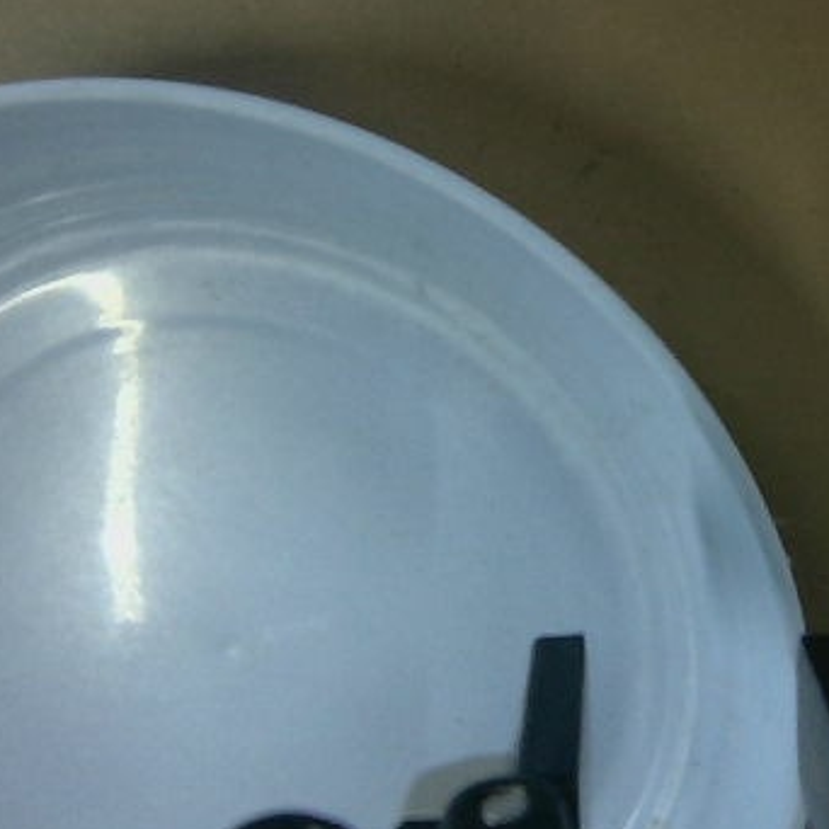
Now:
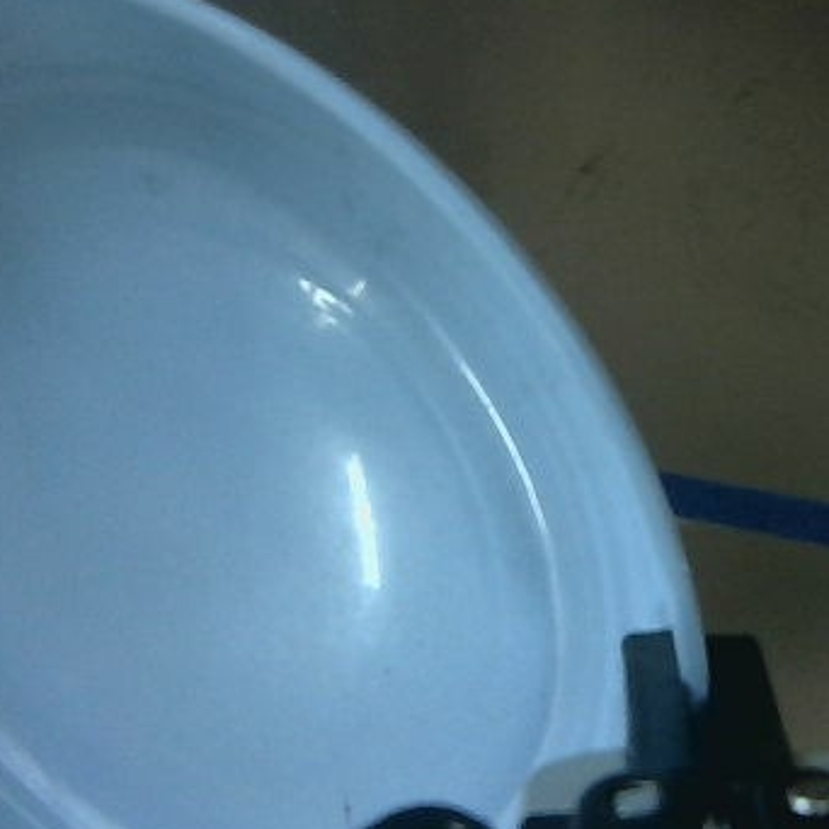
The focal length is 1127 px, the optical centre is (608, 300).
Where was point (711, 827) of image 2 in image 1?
on the gripper
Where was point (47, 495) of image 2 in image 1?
out of view
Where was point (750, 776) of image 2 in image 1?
on the gripper
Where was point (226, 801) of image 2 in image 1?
out of view
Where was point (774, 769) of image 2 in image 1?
on the gripper
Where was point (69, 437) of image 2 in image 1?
out of view
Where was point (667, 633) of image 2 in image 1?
on the gripper
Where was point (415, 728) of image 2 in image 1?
out of view
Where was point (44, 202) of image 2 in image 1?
out of view
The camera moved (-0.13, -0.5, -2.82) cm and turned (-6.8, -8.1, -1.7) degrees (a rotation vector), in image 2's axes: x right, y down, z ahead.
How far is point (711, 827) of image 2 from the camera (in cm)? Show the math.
In image 1: it moves with the camera, so can't triangulate
Estimated depth ≈ 12.4 cm
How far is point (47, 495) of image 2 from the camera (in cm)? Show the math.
In image 1: out of view, so can't triangulate
Estimated depth ≈ 21.2 cm
